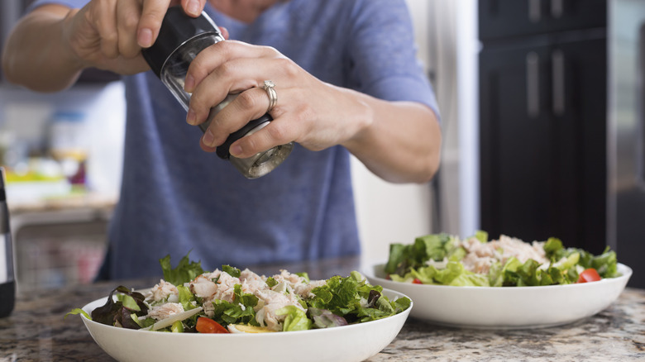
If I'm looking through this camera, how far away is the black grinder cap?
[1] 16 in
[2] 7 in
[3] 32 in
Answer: [3] 32 in
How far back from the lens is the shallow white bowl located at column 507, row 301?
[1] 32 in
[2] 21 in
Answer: [1] 32 in
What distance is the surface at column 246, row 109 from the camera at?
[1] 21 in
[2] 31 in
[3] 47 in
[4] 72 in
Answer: [2] 31 in
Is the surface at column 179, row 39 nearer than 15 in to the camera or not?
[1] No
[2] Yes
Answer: [1] No
